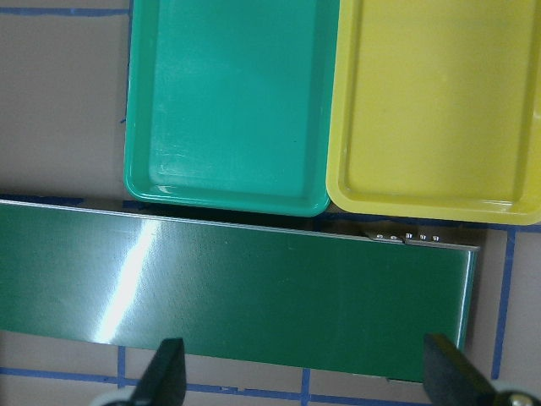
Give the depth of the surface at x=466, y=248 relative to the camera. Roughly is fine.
41cm
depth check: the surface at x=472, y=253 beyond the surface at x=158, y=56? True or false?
False
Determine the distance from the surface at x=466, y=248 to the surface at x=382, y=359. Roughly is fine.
15cm
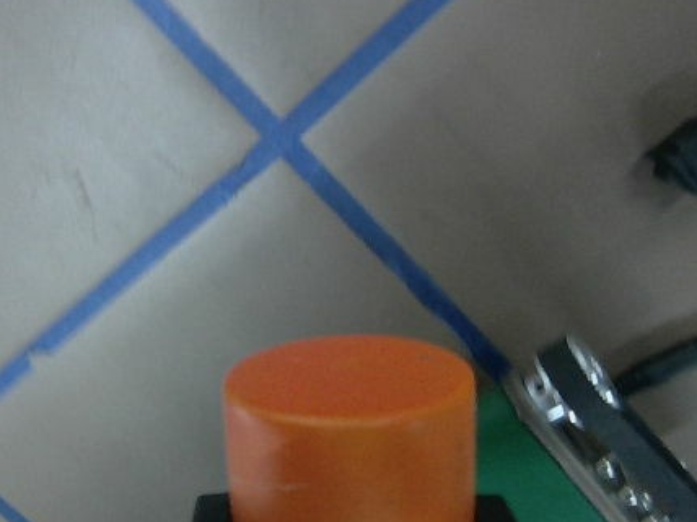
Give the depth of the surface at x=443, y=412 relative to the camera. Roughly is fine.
13cm
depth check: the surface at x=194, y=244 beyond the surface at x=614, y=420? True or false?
True
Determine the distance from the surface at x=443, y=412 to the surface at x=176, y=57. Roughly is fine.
19cm
